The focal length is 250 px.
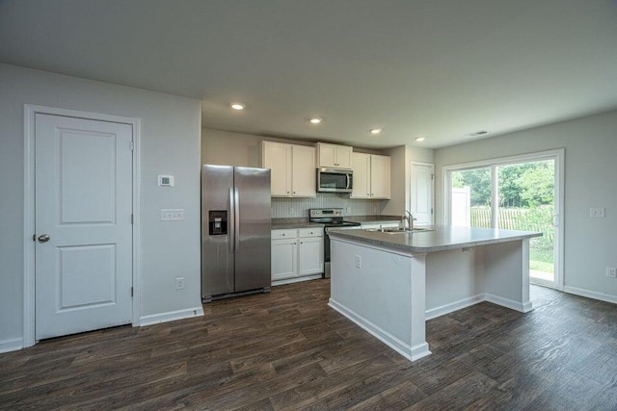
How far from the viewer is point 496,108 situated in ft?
9.92

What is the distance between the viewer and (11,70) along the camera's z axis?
211 cm

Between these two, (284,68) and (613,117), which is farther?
(613,117)

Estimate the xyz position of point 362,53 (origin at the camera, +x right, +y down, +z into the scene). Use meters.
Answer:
(0.41, -1.16, 1.93)

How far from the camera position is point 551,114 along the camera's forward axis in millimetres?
3229

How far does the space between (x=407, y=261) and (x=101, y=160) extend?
9.56 ft

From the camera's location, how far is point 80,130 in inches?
92.0

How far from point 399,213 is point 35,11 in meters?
5.15

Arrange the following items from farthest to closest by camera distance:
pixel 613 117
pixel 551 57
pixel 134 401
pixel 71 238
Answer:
pixel 613 117 > pixel 71 238 > pixel 551 57 > pixel 134 401

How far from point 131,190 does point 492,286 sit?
13.8ft

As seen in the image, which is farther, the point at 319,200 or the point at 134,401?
the point at 319,200

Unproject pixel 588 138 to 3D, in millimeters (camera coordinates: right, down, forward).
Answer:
(3631, -875, 3301)

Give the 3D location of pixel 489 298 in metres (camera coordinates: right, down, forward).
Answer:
(2.24, 1.16, 3.15)

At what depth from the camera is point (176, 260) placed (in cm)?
272

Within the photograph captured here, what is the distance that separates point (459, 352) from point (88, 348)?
3.09 meters

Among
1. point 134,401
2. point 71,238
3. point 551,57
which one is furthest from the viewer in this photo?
point 71,238

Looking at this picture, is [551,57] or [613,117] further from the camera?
[613,117]

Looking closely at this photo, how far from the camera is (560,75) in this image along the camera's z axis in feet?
7.37

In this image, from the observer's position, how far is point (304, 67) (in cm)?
215

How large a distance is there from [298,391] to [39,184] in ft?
8.95

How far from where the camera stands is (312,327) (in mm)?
2502

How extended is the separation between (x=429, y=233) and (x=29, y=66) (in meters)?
3.99

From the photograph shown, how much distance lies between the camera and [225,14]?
156 cm
